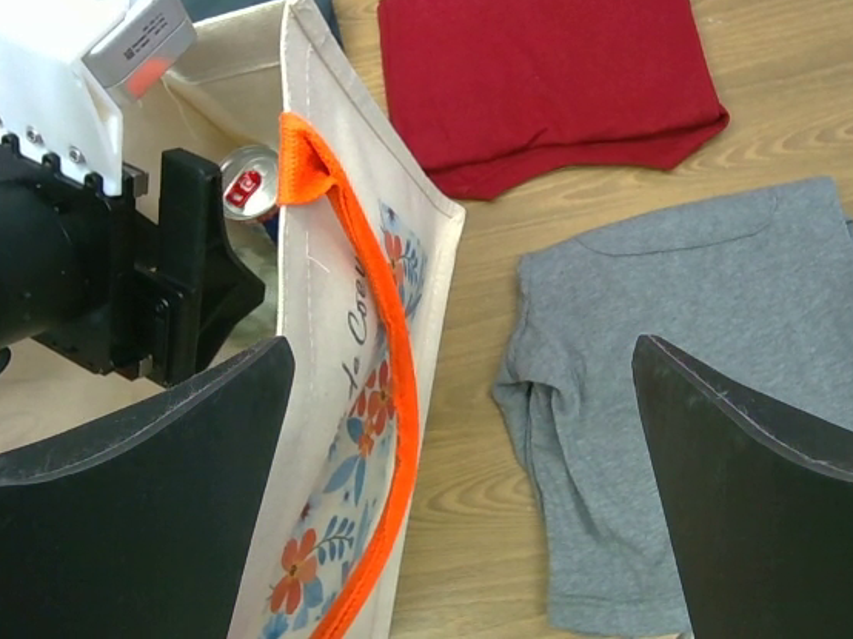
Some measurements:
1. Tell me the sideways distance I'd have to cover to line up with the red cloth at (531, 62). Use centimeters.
5.1 centimeters right.
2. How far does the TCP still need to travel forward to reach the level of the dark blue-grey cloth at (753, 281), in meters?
0.179 meters.
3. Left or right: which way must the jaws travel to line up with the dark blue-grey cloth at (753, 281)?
Right.
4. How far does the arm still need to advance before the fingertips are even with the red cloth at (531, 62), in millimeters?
387 millimeters.
